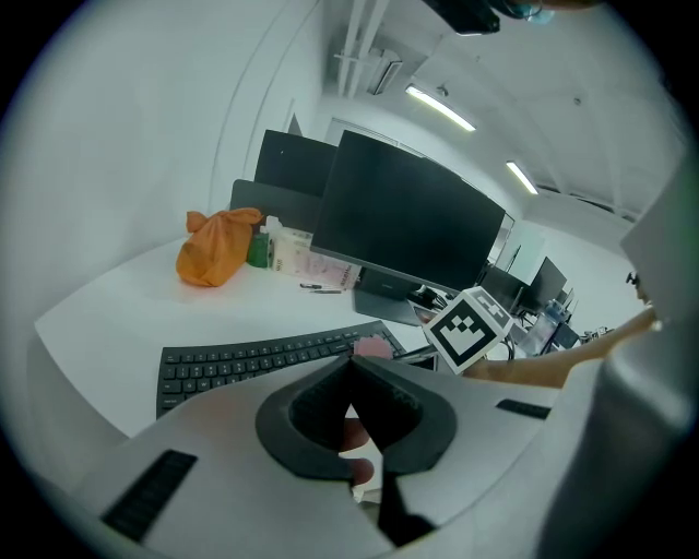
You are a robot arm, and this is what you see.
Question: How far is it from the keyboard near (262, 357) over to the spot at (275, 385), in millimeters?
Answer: 187 millimeters.

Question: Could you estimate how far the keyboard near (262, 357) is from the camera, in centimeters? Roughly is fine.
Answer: 21 centimeters.

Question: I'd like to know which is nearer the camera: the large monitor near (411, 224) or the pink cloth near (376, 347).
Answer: The pink cloth.

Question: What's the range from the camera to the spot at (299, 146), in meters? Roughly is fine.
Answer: 0.51 meters.

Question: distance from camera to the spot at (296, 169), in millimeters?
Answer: 546 millimeters.

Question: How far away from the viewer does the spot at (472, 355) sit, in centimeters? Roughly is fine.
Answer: 13 centimeters.

